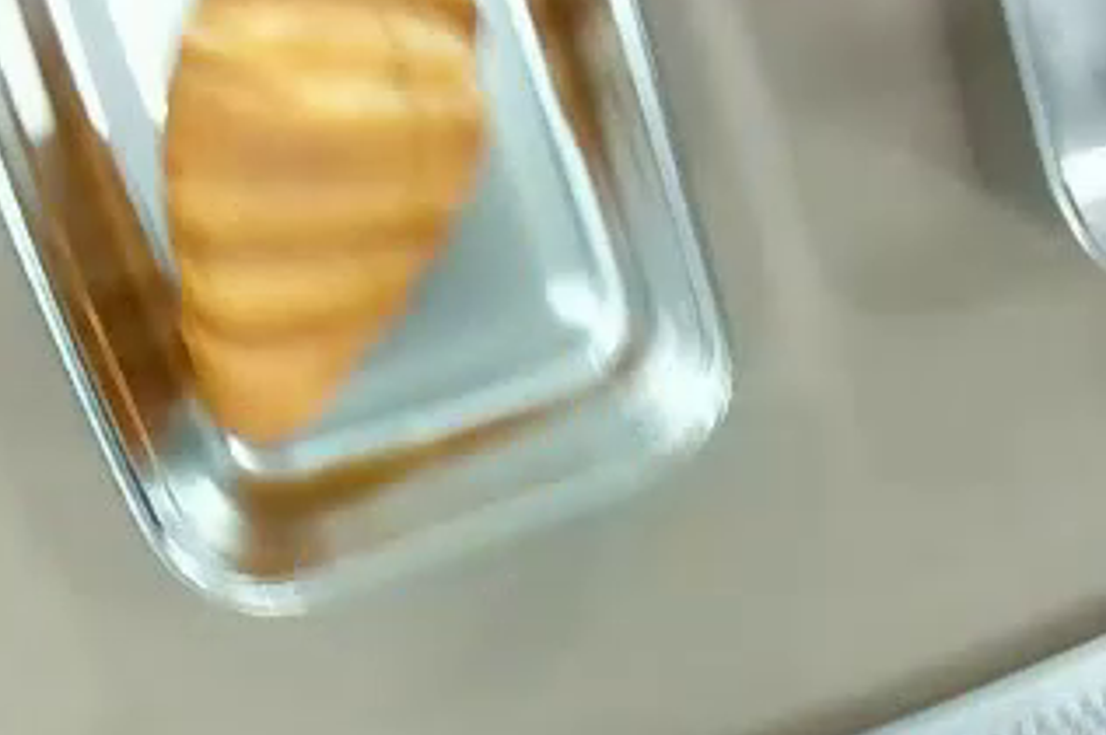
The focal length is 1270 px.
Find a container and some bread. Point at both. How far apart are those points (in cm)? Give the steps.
Container: pixel (554, 365), depth ≈ 30.3 cm
Bread: pixel (327, 110), depth ≈ 24.1 cm
Gap in the image plane ≈ 6.5 cm
Depth gap = 30.3 − 24.1 = 6.2 cm
Distance = √(gap in the image plane² + depth gap²) = √(6.5² + 6.2²) = 9.0 cm
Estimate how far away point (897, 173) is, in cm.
30.8
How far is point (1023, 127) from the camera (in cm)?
30.7
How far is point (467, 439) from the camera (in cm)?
29.6
